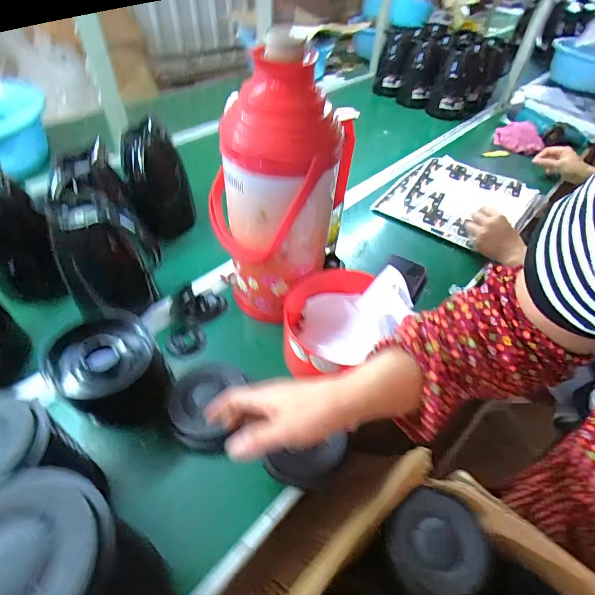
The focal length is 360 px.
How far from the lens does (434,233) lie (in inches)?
32.10

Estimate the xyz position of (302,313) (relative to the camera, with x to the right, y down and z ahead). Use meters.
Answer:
(0.008, 0.026, 0.602)

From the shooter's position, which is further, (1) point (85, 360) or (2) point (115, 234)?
(2) point (115, 234)

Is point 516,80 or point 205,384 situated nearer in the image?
point 205,384

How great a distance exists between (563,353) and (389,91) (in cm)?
147.9

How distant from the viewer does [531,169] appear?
3.353 feet

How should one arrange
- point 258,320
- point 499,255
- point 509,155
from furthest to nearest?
1. point 509,155
2. point 499,255
3. point 258,320

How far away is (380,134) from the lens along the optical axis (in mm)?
1222

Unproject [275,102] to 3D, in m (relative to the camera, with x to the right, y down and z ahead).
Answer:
(-0.023, -0.207, 0.384)

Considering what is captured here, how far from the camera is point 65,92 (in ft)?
4.68

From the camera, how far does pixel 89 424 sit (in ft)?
1.48

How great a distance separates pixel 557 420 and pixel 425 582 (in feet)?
1.56

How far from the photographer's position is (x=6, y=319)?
0.53 metres

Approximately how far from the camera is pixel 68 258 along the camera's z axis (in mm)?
525

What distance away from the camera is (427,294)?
689 mm

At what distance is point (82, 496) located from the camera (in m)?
0.27

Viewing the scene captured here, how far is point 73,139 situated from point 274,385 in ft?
3.50

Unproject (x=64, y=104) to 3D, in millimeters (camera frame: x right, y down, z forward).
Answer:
(-955, -789, 1480)

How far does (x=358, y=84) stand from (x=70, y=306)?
1700mm

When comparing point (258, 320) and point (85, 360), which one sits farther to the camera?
point (258, 320)

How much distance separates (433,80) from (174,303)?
130.4 centimetres

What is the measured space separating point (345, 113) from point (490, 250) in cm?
43.6

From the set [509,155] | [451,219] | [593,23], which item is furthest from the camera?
[593,23]
